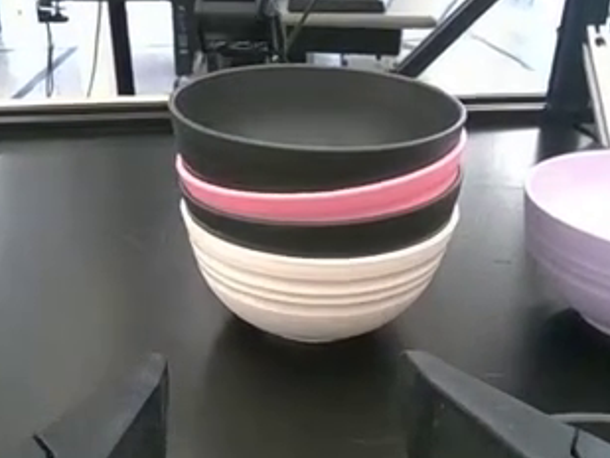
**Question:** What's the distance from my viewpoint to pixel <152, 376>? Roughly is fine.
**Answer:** 4 in

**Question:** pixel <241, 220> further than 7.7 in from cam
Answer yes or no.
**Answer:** yes

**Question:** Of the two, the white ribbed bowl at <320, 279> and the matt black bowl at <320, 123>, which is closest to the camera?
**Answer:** the white ribbed bowl

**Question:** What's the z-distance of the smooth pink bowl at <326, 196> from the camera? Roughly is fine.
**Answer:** 11 in

